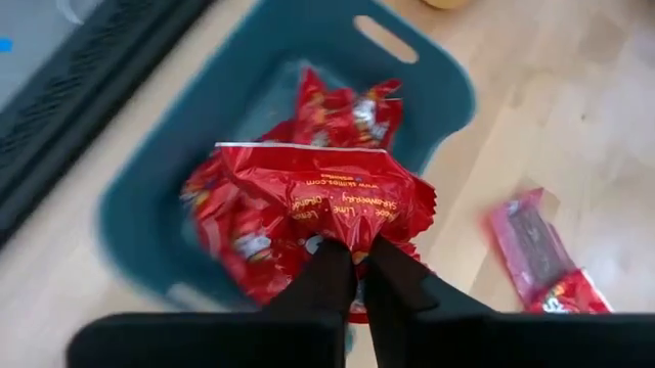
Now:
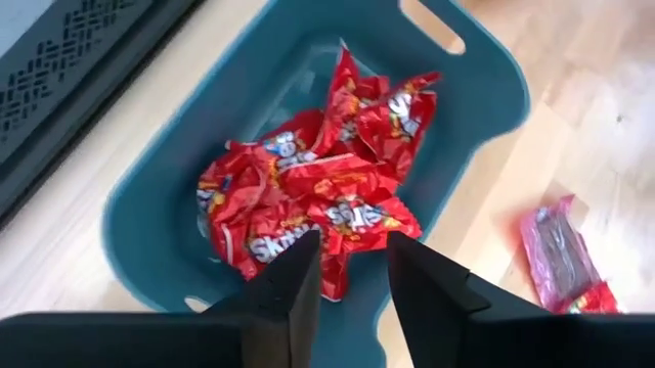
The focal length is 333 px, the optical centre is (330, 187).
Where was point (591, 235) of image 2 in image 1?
[563, 227]
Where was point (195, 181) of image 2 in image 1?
[179, 187]
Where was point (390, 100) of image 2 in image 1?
[355, 108]
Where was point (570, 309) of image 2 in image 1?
[547, 297]
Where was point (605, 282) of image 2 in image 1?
[580, 271]
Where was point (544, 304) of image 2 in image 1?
[522, 293]
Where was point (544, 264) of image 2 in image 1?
[520, 255]
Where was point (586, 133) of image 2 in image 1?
[552, 131]
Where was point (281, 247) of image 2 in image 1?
[261, 244]
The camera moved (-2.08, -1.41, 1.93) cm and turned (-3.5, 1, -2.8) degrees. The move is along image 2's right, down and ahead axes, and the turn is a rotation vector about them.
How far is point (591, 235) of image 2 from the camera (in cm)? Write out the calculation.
In image 1: (563, 227)
Lens distortion: small
Corrected for the turn = (563, 227) rotated by (3.5, -1, 2.8) degrees = (551, 217)
Shift in x = 551 - 591 = -40 px
Pixels from centre = 551 - 330 = 221 px
Depth = (focal length * move right - pixels from centre * move ahead) / shift = (333 * (-2.08) - 221 * 1.93) / (-40) = (-692.64 - 426.53) / (-40) = -1119.17 / (-40) = 28.0 cm
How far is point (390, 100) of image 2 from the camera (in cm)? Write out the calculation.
In image 1: (355, 108)
Lens distortion: small
Corrected for the turn = (355, 108) rotated by (3.5, -1, 2.8) degrees = (354, 87)
Shift in x = 354 - 390 = -36 px
Pixels from centre = 354 - 330 = 24 px
Depth = (focal length * move right - pixels from centre * move ahead) / shift = (333 * (-2.08) - 24 * 1.93) / (-36) = (-692.64 - 46.32) / (-36) = -738.96 / (-36) = 20.5 cm
